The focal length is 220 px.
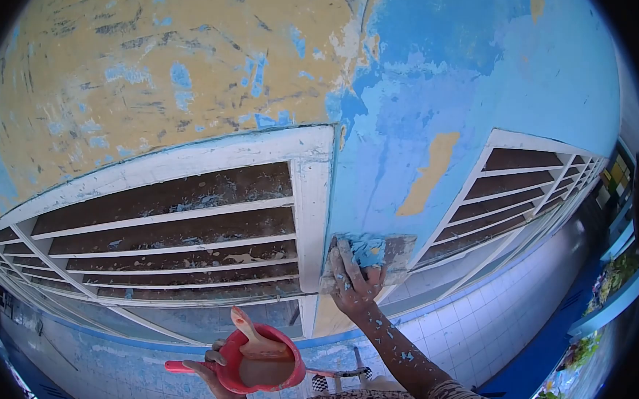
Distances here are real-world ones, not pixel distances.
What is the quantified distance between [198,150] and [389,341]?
43.6 cm

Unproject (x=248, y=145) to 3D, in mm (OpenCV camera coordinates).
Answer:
(-66, -51, 199)

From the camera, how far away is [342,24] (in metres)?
0.130

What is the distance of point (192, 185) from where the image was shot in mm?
298

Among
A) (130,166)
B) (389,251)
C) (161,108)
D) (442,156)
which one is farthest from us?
(389,251)

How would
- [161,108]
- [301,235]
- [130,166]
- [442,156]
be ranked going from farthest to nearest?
[301,235]
[442,156]
[130,166]
[161,108]

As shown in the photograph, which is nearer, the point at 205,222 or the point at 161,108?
the point at 161,108

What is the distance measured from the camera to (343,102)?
18.5cm

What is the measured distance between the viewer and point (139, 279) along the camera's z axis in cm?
40.8

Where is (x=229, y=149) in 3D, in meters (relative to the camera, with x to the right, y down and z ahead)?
(-0.085, -0.047, 0.196)

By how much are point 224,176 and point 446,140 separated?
314mm

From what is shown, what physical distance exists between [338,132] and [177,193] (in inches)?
9.78

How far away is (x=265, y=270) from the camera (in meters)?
0.480

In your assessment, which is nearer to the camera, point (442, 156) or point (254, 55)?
point (254, 55)

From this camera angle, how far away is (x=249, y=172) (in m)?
0.323

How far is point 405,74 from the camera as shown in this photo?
171mm

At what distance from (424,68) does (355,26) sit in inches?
3.14

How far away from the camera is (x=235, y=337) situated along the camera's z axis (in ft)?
1.123

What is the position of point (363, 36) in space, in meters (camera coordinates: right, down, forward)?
(0.037, -0.128, 0.140)

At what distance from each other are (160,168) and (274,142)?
0.413ft

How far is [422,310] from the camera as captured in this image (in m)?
2.419

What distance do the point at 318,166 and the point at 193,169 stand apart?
13.2 cm

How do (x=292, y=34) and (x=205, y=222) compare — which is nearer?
(x=292, y=34)
